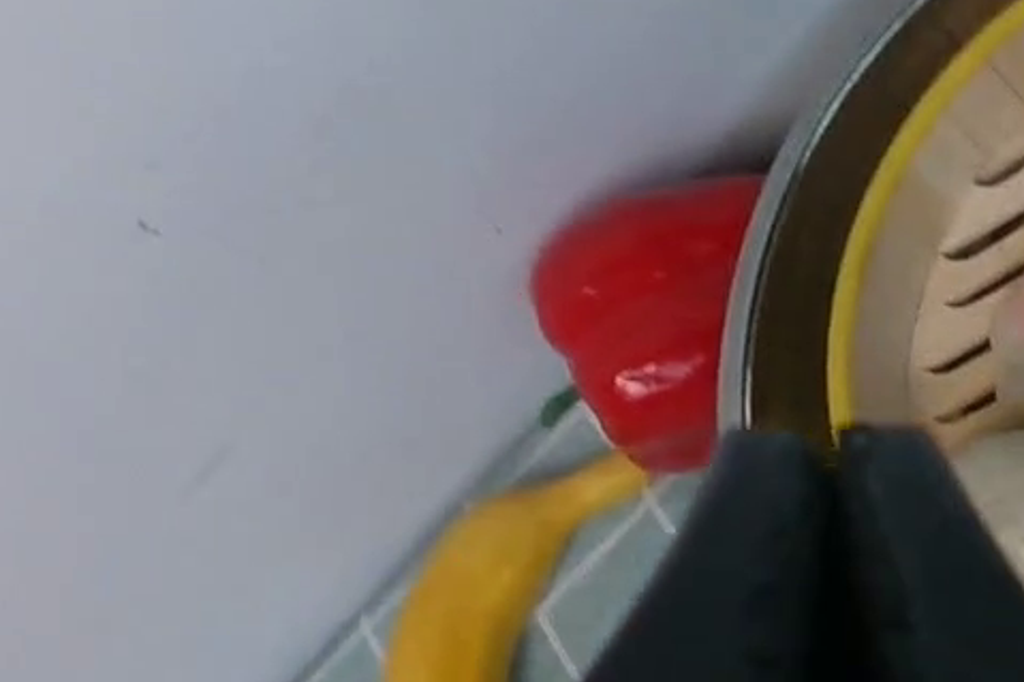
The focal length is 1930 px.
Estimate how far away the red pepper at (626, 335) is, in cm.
52.6
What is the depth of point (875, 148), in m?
0.507
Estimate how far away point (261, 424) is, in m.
0.510
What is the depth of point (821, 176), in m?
0.507
